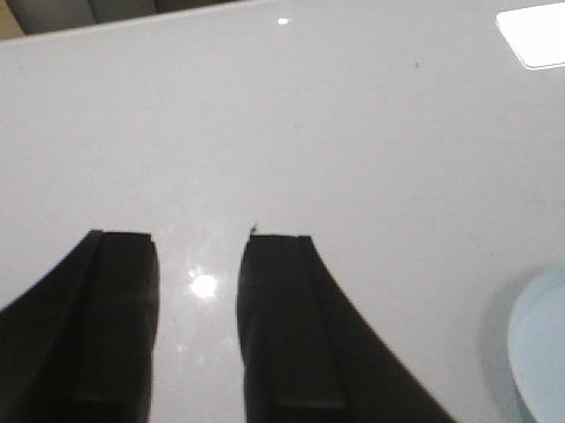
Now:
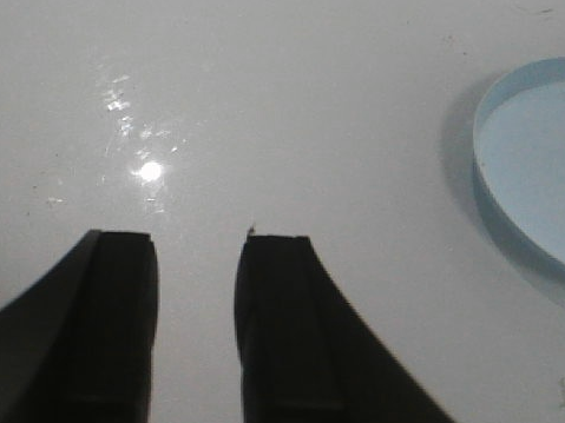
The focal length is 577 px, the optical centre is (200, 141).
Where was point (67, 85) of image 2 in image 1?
hidden
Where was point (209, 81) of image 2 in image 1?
hidden
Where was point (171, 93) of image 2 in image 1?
[223, 323]
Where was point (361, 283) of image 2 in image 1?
out of view
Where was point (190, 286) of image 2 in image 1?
out of view
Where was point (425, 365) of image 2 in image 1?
out of view
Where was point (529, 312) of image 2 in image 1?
out of view
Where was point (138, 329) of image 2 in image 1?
on the gripper
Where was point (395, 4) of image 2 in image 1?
[421, 211]
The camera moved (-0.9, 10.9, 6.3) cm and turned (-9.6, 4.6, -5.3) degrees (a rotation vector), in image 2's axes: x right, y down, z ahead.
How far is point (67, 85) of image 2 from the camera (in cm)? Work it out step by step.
Same point in image 1: hidden, so can't triangulate
Depth: about 46.4 cm
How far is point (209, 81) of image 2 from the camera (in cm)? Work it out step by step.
Same point in image 1: hidden, so can't triangulate
Depth: about 46.4 cm
